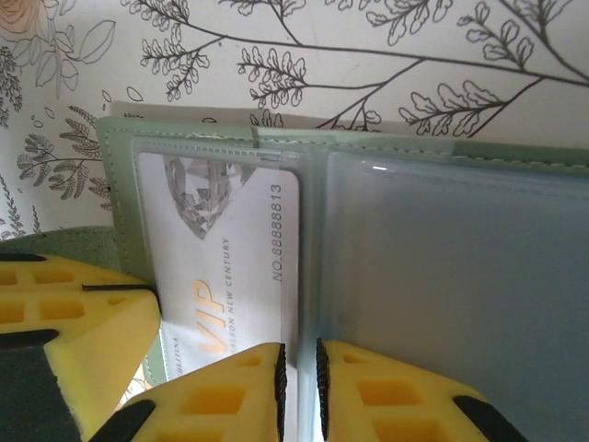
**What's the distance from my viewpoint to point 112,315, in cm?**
approx. 9.9cm

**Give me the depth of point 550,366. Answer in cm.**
approx. 6.7cm

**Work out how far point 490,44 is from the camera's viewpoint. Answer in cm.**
approx. 6.3cm

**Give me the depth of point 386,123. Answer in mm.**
approx. 75mm

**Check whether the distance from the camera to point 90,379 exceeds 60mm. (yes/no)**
yes

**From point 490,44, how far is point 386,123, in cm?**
approx. 2.3cm

